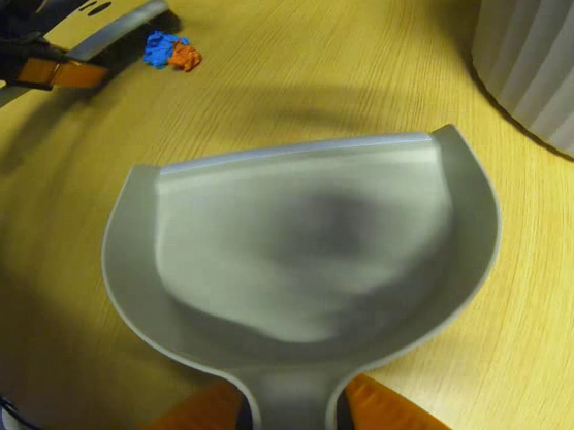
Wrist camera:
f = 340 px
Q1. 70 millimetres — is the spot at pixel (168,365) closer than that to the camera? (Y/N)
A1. N

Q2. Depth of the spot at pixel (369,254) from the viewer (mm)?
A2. Approximately 155 millimetres

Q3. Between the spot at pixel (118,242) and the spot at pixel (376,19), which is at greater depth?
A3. The spot at pixel (376,19)

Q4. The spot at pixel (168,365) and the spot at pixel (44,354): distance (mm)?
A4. Approximately 124 millimetres

